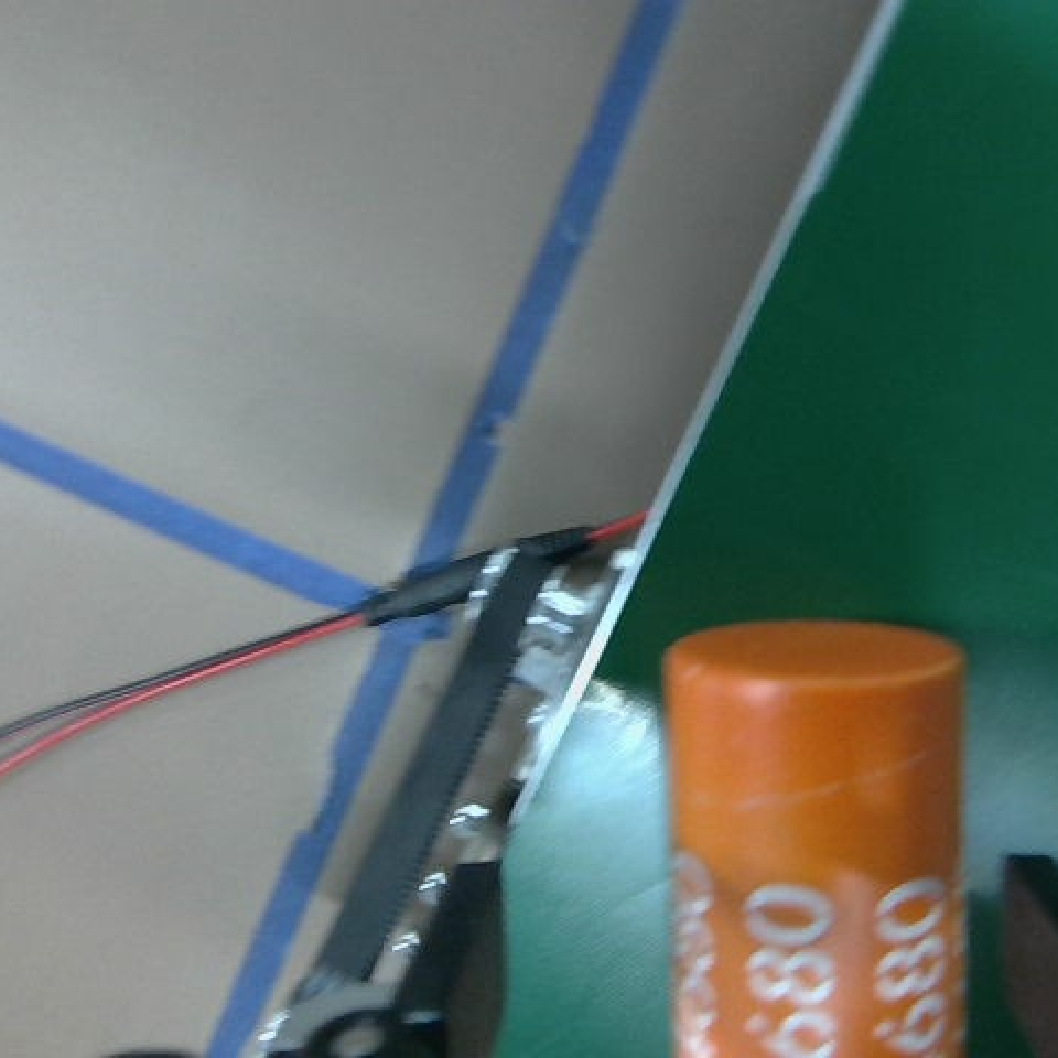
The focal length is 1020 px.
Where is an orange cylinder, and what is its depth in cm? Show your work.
Position in the image: (816, 728)
Opposite edges: (674, 841), (958, 839)
Span in the image = √((958 - 674)² + (841 - 839)²) = 284 px
Actual span ≈ 4.3 cm
Depth = focal length · actual span / span in the image = 1020 · 4.3 / 284 = 15.4 cm
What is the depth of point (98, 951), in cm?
26.9
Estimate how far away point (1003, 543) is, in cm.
17.8
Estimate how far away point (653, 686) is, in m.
0.18
